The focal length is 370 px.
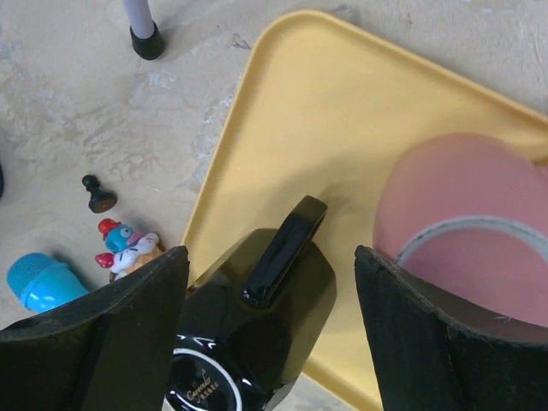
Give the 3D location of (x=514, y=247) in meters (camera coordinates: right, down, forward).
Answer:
(0.074, 0.013, 0.114)

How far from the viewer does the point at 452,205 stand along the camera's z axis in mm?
124

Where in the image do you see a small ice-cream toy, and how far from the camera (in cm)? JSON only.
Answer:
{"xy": [128, 244], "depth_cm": 27.9}

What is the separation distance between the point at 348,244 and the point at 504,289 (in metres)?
0.129

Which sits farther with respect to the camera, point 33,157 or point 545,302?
point 33,157

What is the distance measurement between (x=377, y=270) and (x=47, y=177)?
0.327 meters

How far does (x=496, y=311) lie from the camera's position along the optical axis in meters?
0.116

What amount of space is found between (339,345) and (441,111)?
0.171 m

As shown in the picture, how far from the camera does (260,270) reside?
184mm

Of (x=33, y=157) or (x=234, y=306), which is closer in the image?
(x=234, y=306)

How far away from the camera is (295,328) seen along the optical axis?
0.608 feet

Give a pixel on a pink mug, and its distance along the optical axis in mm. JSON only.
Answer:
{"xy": [485, 241], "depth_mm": 116}

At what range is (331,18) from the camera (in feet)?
0.654

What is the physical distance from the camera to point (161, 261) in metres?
0.122

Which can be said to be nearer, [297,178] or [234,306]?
[234,306]

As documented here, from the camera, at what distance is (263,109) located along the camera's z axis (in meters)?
0.239

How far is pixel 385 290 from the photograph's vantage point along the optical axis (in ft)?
0.361

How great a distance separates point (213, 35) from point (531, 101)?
0.611 feet

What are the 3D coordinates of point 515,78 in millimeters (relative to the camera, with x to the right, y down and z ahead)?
(122, -64, 187)
